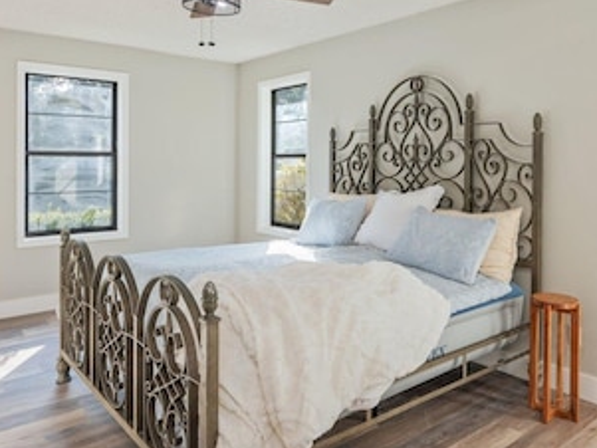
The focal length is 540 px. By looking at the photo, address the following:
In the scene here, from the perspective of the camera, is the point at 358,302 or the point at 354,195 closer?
the point at 358,302

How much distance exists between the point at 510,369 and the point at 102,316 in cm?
247

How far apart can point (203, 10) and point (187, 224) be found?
11.4ft

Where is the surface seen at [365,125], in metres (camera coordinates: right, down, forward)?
(0.61, -0.86, 4.59)

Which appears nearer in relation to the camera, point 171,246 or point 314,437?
point 314,437

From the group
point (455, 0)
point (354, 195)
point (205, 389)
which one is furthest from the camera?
point (354, 195)

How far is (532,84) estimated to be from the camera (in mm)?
3256

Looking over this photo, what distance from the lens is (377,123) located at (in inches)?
175

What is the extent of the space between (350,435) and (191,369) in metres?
0.75

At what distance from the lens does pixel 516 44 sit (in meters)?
3.32

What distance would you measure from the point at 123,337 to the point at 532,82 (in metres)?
2.75

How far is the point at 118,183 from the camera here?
5.64 meters

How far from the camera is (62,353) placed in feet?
12.0

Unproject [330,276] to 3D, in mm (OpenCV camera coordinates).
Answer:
(170, 241, 2624)

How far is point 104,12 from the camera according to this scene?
423 cm

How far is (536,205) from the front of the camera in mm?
3237

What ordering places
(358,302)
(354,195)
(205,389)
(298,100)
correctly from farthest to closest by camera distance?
(298,100), (354,195), (358,302), (205,389)

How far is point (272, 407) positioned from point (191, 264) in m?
1.52

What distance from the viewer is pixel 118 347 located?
2.78 meters

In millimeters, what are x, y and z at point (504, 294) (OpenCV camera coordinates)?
(1195, 395, 3033)

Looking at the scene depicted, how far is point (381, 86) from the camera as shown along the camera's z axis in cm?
440

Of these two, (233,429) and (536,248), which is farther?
(536,248)

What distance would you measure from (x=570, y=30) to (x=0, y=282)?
16.3ft
